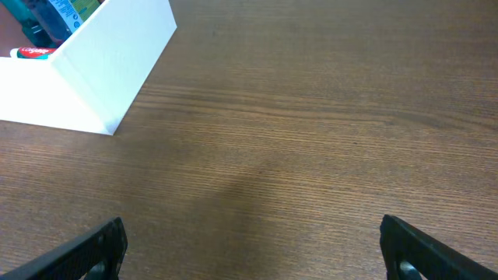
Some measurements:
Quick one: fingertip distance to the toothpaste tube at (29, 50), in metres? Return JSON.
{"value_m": 0.361}
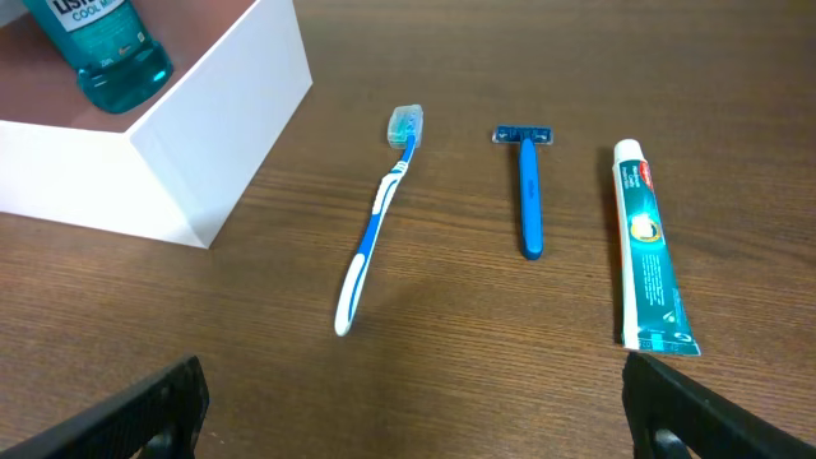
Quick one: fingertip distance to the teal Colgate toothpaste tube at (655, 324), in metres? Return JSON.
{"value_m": 0.171}
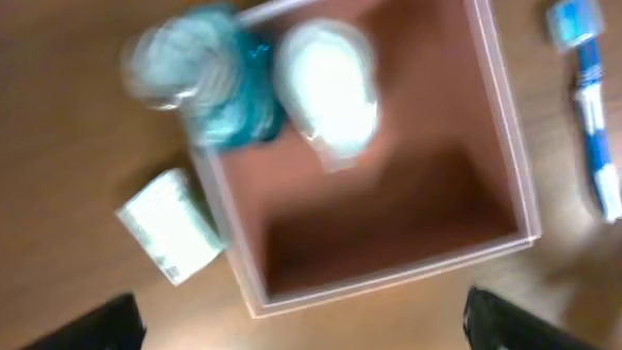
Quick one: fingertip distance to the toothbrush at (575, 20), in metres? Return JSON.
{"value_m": 0.316}
